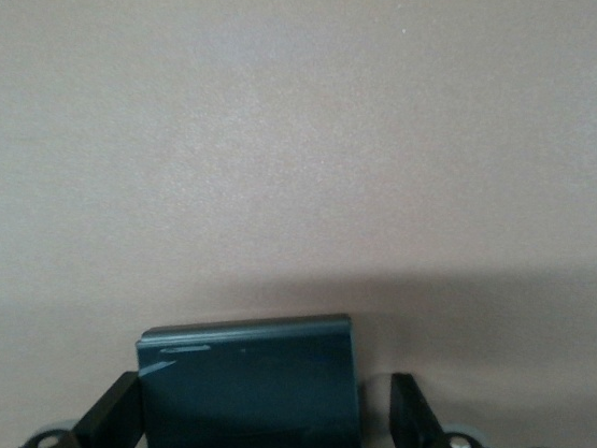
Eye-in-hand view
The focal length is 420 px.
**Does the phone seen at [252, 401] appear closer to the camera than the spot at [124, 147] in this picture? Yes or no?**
yes

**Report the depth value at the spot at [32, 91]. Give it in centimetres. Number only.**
16.1

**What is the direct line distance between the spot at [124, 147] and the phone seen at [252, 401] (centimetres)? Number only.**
10.3

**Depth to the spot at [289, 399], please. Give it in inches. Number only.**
5.1

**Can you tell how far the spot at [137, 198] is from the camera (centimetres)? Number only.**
15.6

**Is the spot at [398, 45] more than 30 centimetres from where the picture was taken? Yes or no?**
no

